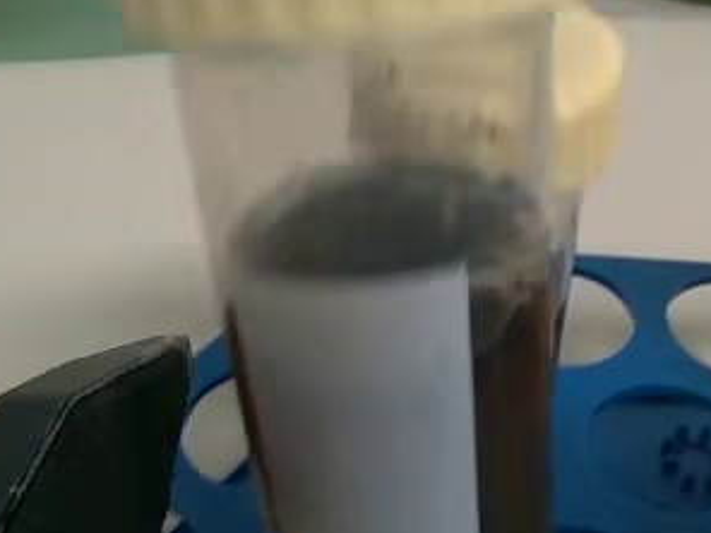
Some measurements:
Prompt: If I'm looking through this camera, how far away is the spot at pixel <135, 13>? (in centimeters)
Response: 6.8

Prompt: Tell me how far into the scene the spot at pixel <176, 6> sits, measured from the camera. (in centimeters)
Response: 6.4

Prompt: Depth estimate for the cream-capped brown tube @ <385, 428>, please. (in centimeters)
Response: 7.1

